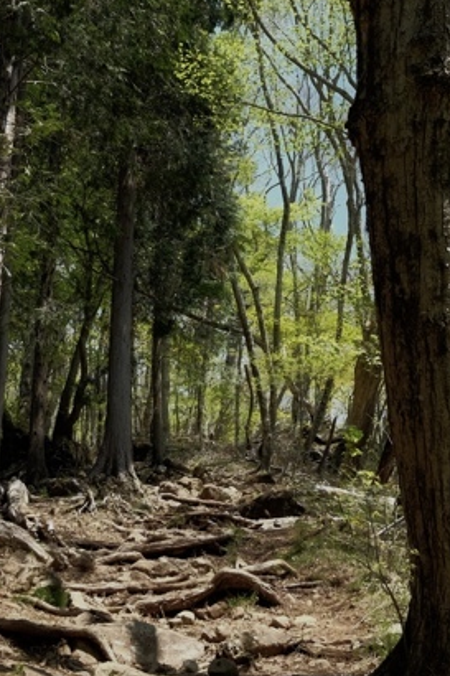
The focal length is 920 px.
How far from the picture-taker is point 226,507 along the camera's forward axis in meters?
12.1

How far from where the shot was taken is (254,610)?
7062mm

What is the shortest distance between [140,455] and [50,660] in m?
14.5

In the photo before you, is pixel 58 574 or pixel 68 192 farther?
pixel 68 192

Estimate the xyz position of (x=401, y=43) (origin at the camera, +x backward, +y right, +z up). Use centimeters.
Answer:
(-314, 61, 102)

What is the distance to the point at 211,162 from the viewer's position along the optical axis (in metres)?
16.9

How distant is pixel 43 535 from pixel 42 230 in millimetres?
4873

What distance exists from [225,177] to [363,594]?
11.9 m

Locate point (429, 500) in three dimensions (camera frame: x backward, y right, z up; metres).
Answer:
(-3.24, 0.71, -0.56)

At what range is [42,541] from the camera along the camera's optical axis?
967 cm

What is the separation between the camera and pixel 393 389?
332cm

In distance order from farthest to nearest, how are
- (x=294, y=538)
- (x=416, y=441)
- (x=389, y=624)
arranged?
(x=294, y=538)
(x=389, y=624)
(x=416, y=441)

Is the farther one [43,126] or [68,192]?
[68,192]

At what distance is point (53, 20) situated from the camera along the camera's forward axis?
28.3ft

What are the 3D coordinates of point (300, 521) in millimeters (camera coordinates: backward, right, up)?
(-10355, 842, -2029)

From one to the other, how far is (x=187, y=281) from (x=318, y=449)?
187 inches

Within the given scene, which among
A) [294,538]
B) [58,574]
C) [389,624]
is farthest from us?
[294,538]

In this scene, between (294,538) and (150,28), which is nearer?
(294,538)

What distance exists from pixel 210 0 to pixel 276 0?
144cm

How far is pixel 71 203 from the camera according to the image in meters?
15.8

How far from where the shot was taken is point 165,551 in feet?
30.8

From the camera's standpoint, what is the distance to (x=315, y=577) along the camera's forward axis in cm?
806

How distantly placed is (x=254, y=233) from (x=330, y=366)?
691 cm
